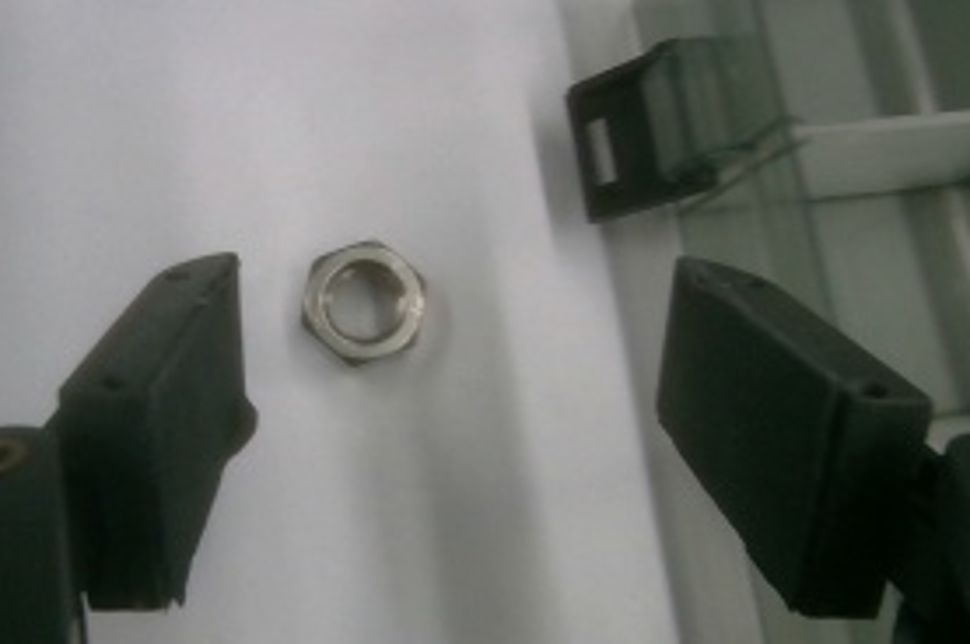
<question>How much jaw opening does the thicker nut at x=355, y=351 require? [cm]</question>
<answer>2.2 centimeters</answer>
